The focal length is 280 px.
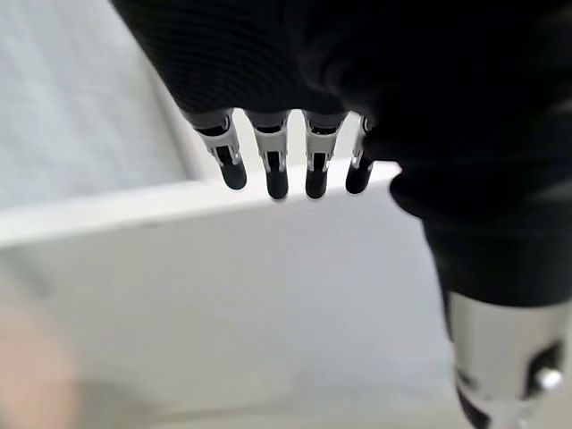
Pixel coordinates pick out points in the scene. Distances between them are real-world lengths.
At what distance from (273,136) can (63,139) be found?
64.3 centimetres

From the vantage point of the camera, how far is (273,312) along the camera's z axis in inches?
21.01

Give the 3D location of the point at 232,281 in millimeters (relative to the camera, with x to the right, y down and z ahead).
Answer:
(-113, 96, 532)

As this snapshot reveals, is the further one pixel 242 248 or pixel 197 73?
pixel 242 248

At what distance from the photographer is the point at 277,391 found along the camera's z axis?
0.54 meters

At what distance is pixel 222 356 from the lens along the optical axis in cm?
53.5

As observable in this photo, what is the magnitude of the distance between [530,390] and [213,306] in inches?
19.63

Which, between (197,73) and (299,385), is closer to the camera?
(197,73)

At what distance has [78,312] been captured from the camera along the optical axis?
1.734ft

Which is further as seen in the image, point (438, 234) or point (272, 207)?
point (272, 207)

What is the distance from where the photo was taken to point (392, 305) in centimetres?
53.7

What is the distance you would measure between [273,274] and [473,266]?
0.47 metres

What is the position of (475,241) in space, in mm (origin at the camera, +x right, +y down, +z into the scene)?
(49, 3, 75)

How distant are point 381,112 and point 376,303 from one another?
20.31 inches

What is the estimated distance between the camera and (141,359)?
53.5 cm

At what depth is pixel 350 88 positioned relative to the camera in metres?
0.07

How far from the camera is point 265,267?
20.97 inches
